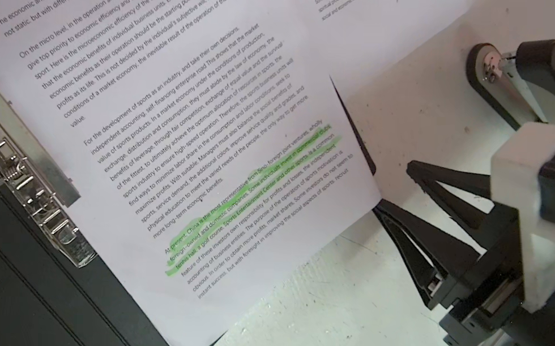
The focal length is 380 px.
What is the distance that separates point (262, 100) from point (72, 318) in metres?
0.190

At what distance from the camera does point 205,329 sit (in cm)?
26.6

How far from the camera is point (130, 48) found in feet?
0.759

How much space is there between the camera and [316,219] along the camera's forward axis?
31.7 cm

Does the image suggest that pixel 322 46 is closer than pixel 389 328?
Yes

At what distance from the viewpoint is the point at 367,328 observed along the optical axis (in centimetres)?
35.2

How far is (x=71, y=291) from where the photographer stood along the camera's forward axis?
21.5cm

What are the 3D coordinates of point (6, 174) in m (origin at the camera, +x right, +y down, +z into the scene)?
(-0.153, 0.001, 0.190)

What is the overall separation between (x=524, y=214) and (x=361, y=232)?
13.9cm

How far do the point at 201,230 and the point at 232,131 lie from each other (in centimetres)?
7.0

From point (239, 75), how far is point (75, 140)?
0.400ft

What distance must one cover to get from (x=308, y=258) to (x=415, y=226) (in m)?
0.080

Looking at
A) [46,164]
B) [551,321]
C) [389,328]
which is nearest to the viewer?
[46,164]

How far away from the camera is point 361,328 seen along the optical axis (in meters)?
0.348

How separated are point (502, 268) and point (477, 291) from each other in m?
0.019

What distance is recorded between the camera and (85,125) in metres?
0.217

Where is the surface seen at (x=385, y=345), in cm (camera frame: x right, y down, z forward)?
(9.3, 14.5, 36.5)

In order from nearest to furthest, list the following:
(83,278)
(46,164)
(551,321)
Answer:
(46,164)
(83,278)
(551,321)

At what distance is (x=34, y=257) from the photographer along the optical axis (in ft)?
0.666

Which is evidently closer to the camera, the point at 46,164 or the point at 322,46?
the point at 46,164

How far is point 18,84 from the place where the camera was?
0.195 m

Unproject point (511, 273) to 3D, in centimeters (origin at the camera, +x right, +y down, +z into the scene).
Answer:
(13.8, 5.8, 26.4)

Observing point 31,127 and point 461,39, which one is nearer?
point 31,127
